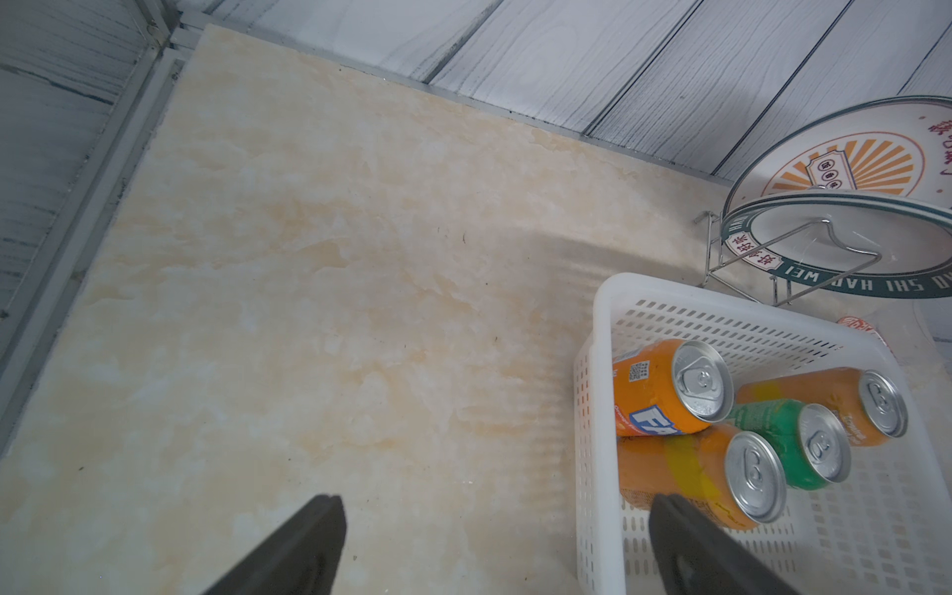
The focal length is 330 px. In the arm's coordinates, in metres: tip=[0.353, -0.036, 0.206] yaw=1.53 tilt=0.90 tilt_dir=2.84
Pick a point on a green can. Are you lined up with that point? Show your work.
Green can: pixel (801, 428)
Spot straight below the gripper: (412, 474)
Gap right in the picture ≈ 0.272 m
Gap up in the picture ≈ 0.028 m
Picture right, in the arm's axes = (cos(yaw), sin(yaw)) = (cos(1.53), sin(1.53)) = (0.041, 0.999)
Picture up, in the arm's axes = (-sin(yaw), cos(yaw)) = (-0.999, 0.041)
Move = gap right × picture right + gap up × picture up = 0.272 × (0.041, 0.999) + 0.028 × (-0.999, 0.041) = (-0.017, 0.273) m
New position = tip + move = (0.353, -0.036) + (-0.017, 0.273) = (0.336, 0.237) m
Length of the move = √((-0.017)² + 0.273²) = 0.274 m
Lined up (within 0.02 m)? 0.274 ≥ 0.02, so no
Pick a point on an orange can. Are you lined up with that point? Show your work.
Orange can: pixel (672, 377)
Spot straight below the gripper: (412, 474)
Gap right in the picture ≈ 0.153 m
Gap up in the picture ≈ 0.056 m
Picture right, in the arm's axes = (cos(yaw), sin(yaw)) = (cos(1.53), sin(1.53)) = (0.041, 0.999)
Picture up, in the arm's axes = (-sin(yaw), cos(yaw)) = (-0.999, 0.041)
Move = gap right × picture right + gap up × picture up = 0.153 × (0.041, 0.999) + 0.056 × (-0.999, 0.041) = (-0.050, 0.155) m
New position = tip + move = (0.353, -0.036) + (-0.050, 0.155) = (0.303, 0.119) m
Length of the move = √((-0.050)² + 0.155²) = 0.163 m
Lined up (within 0.02 m)? 0.163 ≥ 0.02, so no
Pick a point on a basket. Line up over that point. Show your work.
Basket: pixel (861, 536)
Spot straight below the gripper: (412, 474)
Gap right in the picture ≈ 0.418 m
Gap up in the picture ≈ -0.056 m
Picture right, in the arm's axes = (cos(yaw), sin(yaw)) = (cos(1.53), sin(1.53)) = (0.041, 0.999)
Picture up, in the arm's axes = (-sin(yaw), cos(yaw)) = (-0.999, 0.041)
Move = gap right × picture right + gap up × picture up = 0.418 × (0.041, 0.999) + (-0.056) × (-0.999, 0.041) = (0.073, 0.415) m
New position = tip + move = (0.353, -0.036) + (0.073, 0.415) = (0.426, 0.379) m
Length of the move = √(0.073² + 0.415²) = 0.421 m
Lined up already (within 0.02 m)? 0.421 ≥ 0.02, so no
